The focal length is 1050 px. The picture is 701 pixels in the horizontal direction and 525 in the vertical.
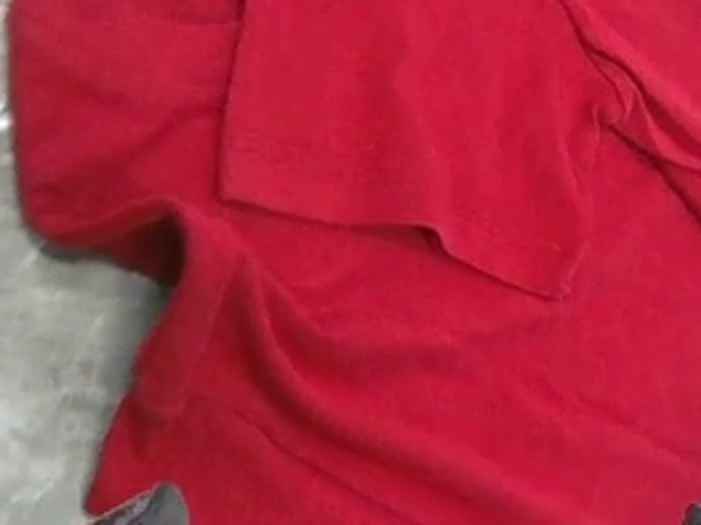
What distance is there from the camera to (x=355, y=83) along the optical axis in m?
0.379

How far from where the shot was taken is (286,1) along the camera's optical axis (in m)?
0.361

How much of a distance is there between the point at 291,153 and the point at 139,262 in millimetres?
68

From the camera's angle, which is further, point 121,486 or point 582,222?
point 582,222

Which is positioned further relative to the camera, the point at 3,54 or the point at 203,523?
the point at 203,523

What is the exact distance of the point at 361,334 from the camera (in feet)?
1.197

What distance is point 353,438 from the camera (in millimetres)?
356

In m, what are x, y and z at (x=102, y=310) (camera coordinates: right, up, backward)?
(-0.072, -0.015, -0.316)

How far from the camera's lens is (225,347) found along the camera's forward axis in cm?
32.4

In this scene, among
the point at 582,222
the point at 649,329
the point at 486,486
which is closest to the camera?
the point at 486,486

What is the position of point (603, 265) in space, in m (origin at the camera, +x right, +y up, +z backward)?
(0.117, -0.001, -0.477)

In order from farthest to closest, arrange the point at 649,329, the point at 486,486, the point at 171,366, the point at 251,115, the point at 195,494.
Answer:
the point at 649,329 > the point at 486,486 > the point at 251,115 > the point at 195,494 > the point at 171,366

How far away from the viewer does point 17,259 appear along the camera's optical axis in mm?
301

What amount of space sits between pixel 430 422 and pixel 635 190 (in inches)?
6.85

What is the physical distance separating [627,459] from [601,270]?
3.64 inches

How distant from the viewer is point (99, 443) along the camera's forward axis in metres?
0.313

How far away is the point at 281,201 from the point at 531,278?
0.131 metres

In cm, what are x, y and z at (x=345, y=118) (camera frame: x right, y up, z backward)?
(-0.1, 4.9, -37.4)

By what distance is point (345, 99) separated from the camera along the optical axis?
37.5 centimetres

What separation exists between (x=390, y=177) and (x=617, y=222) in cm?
14.9

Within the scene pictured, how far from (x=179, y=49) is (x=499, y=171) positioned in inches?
5.84

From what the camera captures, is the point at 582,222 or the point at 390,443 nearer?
the point at 390,443

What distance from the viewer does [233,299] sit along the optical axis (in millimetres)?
316
